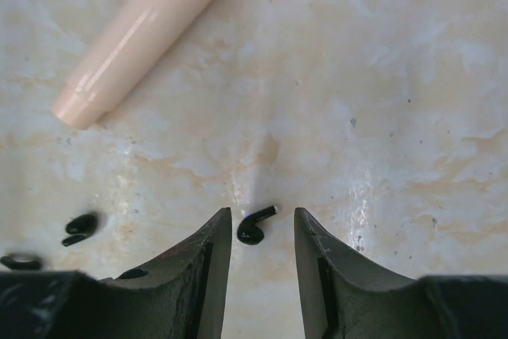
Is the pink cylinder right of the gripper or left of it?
left
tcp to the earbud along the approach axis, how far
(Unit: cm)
2.2 cm
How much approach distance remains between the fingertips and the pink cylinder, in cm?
8.3 cm
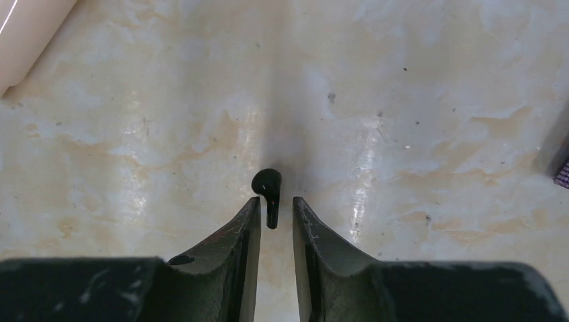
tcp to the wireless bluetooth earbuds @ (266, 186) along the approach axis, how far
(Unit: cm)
0.6 cm
